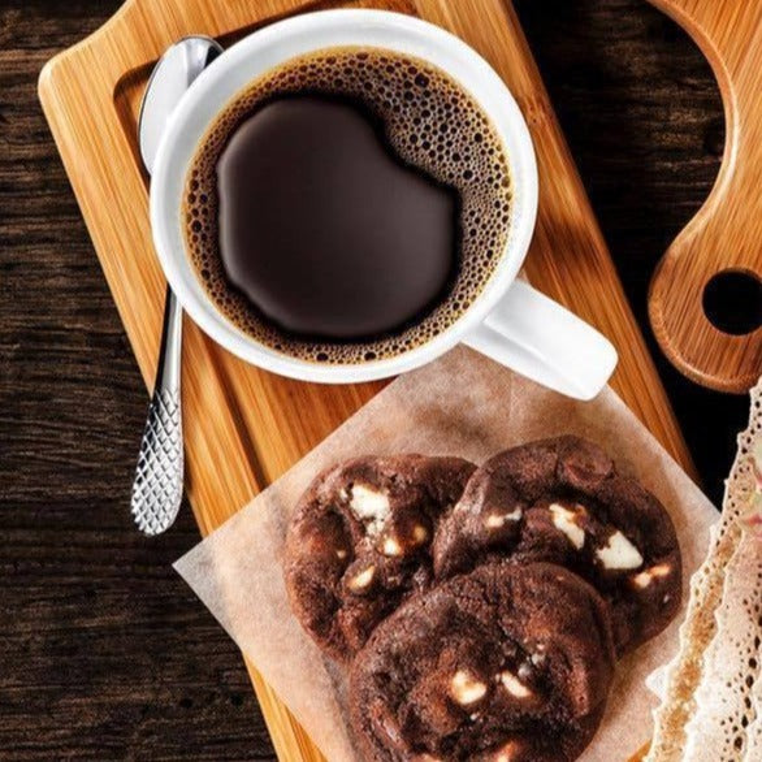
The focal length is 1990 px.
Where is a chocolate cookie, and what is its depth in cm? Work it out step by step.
Position in the image: (571, 528)
Opposite edges: (470, 484), (680, 578)
Apparent span = √((680 − 470)² + (578 − 484)²) = 230 px
Actual span ≈ 6.0 cm
Depth = focal length × actual span ÷ apparent span = 1990 × 6.0 ÷ 230 = 51.9 cm
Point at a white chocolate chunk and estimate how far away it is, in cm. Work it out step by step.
Position in the image: (369, 507)
Opposite edges: (356, 484), (381, 528)
Apparent span = √((381 − 356)² + (528 − 484)²) = 51 px
Actual span ≈ 1.3 cm
Depth = focal length × actual span ÷ apparent span = 1990 × 1.3 ÷ 51 = 50.7 cm
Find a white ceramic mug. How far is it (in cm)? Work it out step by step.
Position in the image: (498, 303)
Opposite edges: (202, 77), (607, 373)
Apparent span = √((607 − 202)² + (373 − 77)²) = 502 px
Actual span ≈ 12.4 cm
Depth = focal length × actual span ÷ apparent span = 1990 × 12.4 ÷ 502 = 49.2 cm
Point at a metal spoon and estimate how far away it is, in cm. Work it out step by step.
Position in the image: (167, 384)
Opposite edges: (159, 532), (174, 44)
Apparent span = √((174 − 159)² + (532 − 44)²) = 488 px
Actual span ≈ 13.0 cm
Depth = focal length × actual span ÷ apparent span = 1990 × 13.0 ÷ 488 = 53.0 cm
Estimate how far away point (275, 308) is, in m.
0.500
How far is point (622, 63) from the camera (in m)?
0.557
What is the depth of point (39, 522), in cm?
56.9
